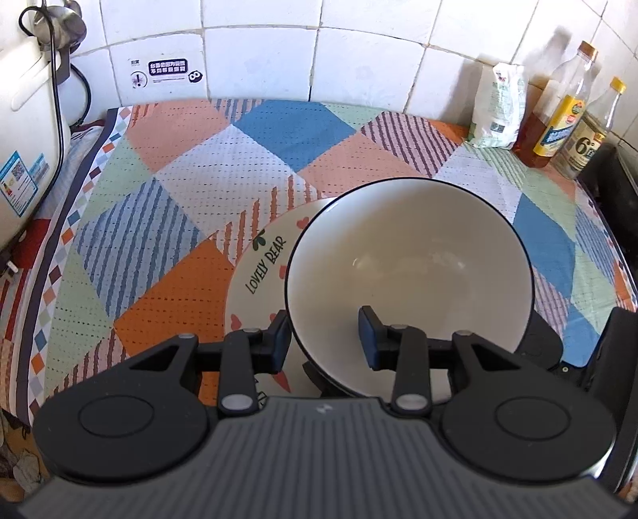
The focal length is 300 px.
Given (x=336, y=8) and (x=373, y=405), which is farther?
(x=336, y=8)

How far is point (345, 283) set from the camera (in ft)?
0.511

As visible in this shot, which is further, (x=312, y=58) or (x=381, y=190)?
(x=312, y=58)

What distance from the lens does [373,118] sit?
1.310ft

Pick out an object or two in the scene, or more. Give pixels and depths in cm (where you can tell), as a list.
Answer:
- white packet (497,108): 35.2 cm
- white appliance (24,120)
- white bowl (411,260): 16.4 cm

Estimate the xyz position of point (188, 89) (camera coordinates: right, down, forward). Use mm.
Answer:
(-196, -230, 359)

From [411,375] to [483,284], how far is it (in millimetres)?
97

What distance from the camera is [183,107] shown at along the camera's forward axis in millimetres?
361

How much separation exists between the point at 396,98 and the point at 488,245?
349mm

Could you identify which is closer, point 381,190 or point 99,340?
point 381,190

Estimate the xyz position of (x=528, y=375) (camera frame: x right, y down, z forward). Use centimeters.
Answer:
(5.6, 3.5, 6.0)

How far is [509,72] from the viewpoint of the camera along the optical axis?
0.328m

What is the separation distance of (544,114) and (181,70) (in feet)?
1.866

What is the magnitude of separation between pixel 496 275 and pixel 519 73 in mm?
413

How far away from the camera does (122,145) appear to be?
1.047ft

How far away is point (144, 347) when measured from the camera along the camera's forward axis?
203mm

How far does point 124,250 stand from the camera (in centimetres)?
24.6

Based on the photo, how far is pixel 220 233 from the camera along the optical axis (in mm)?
270
